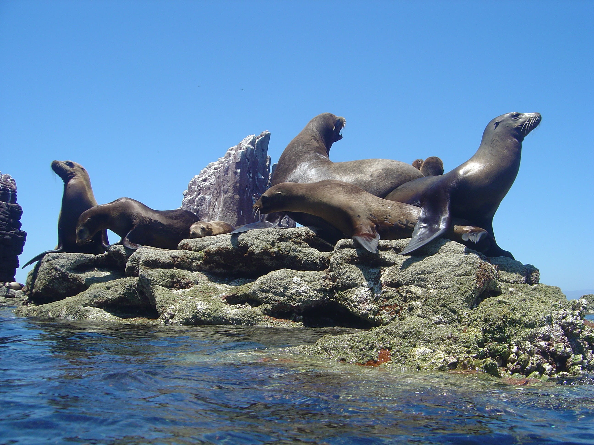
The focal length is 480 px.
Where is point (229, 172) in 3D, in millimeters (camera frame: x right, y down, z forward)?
(-1764, -1306, 12367)

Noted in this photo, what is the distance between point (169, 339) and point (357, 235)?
243 cm

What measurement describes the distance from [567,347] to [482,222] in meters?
3.59

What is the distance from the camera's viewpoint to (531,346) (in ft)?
10.4

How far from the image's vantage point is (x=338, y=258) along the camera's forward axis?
526 centimetres

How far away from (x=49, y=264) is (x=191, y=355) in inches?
193

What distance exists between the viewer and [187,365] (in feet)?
10.2

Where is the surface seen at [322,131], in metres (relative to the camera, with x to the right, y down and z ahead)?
(0.55, -2.01, 10.52)

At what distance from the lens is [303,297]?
515 cm

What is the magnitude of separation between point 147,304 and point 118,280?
27.8 inches

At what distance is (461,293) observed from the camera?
13.3 ft

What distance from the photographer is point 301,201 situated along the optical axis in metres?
6.99

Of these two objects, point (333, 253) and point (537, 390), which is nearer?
point (537, 390)

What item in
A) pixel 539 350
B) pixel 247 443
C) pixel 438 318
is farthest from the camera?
pixel 438 318

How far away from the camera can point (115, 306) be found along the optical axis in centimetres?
629

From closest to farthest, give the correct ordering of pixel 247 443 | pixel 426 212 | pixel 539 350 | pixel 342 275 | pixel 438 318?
pixel 247 443 → pixel 539 350 → pixel 438 318 → pixel 342 275 → pixel 426 212

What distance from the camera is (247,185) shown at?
40.8 ft

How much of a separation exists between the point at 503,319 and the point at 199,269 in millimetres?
4013

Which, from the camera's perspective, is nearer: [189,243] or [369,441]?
[369,441]

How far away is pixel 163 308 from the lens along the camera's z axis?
5.49 meters

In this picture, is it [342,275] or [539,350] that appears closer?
[539,350]

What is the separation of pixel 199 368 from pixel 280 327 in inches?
80.5

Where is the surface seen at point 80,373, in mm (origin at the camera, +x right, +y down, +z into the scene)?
(-1276, 892, 2812)
